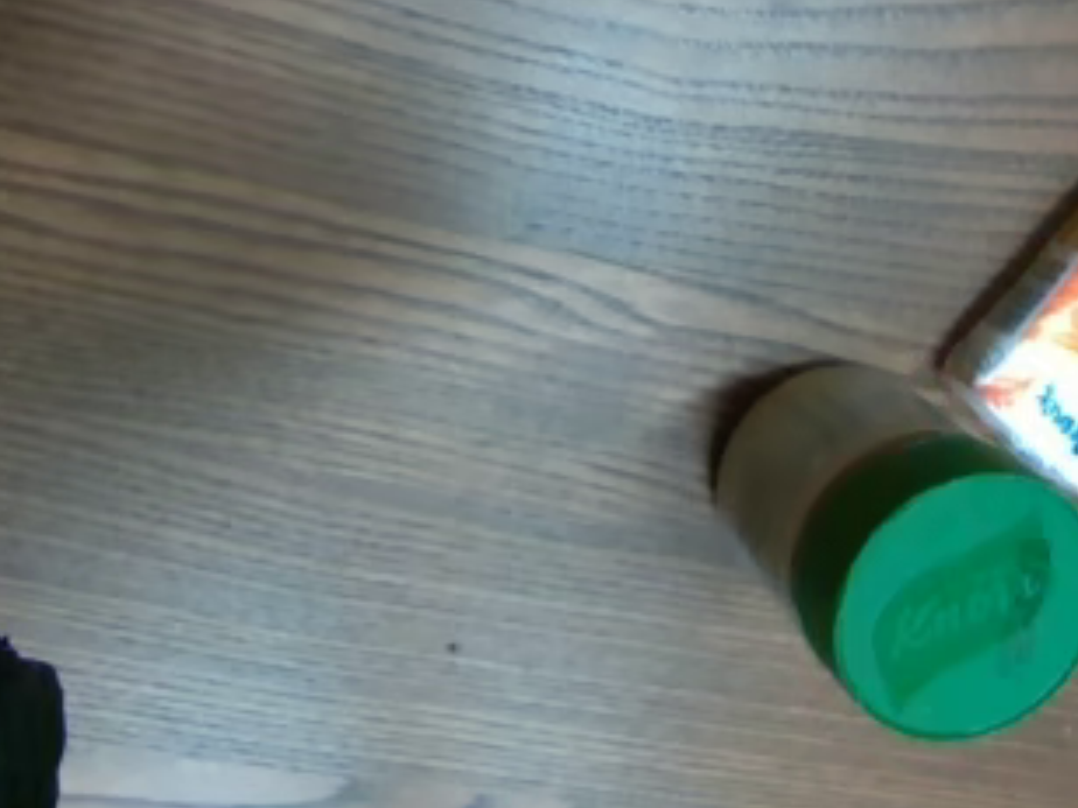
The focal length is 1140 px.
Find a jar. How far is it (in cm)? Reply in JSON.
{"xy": [929, 557], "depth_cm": 24.5}
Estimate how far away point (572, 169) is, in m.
0.297
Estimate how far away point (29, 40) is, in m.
0.266
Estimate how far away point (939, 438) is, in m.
0.258
